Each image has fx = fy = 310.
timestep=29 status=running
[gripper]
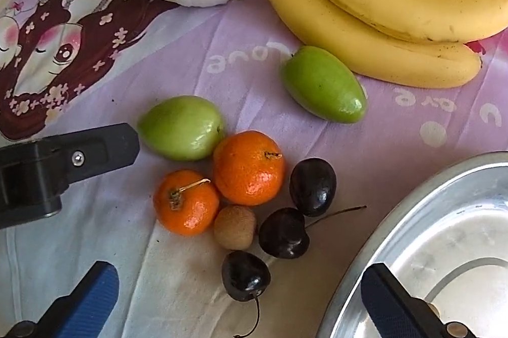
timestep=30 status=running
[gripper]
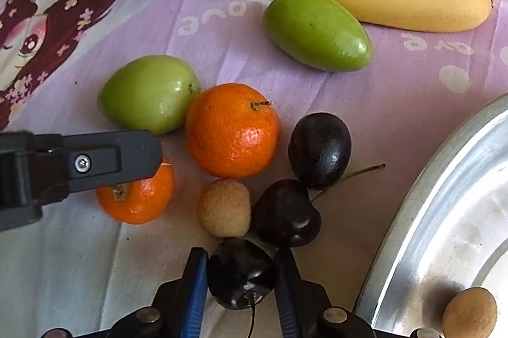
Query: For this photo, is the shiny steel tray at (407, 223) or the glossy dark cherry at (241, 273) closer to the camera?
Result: the shiny steel tray
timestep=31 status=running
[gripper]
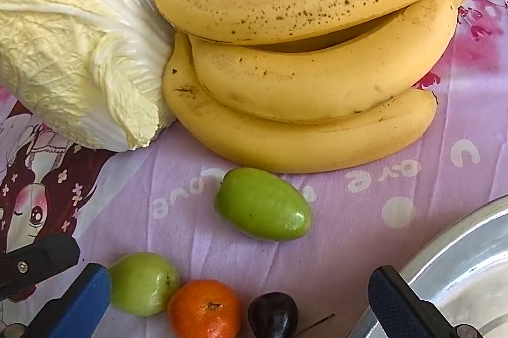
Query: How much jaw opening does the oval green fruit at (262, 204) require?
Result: 3.5 cm
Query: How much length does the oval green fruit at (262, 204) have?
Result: 5.4 cm
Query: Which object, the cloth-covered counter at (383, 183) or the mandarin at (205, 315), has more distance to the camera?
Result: the cloth-covered counter
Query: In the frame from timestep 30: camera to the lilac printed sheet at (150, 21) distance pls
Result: 17.4 cm
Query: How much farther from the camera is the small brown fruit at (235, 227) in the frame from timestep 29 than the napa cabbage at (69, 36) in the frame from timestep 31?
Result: 4.7 cm
